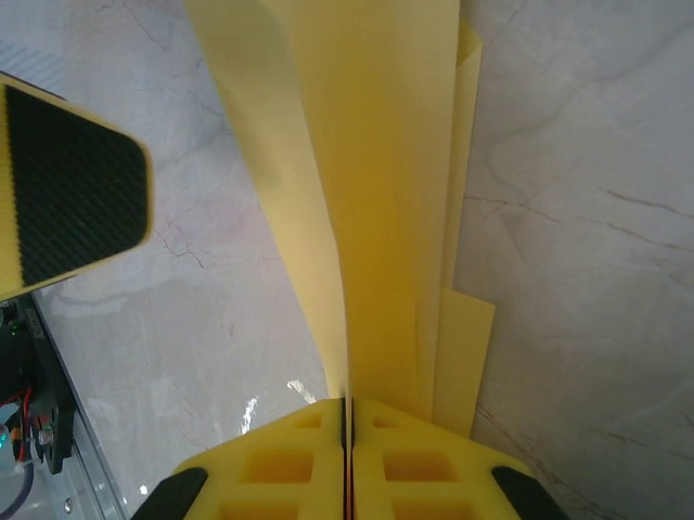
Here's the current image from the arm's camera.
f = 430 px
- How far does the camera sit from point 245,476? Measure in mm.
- 64 mm
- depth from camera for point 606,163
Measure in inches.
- 2.4 in
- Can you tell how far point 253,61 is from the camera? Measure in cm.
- 11.9 cm
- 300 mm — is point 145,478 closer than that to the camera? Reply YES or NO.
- YES
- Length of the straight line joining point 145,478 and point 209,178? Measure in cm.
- 15.0 cm
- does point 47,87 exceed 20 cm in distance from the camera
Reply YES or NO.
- YES
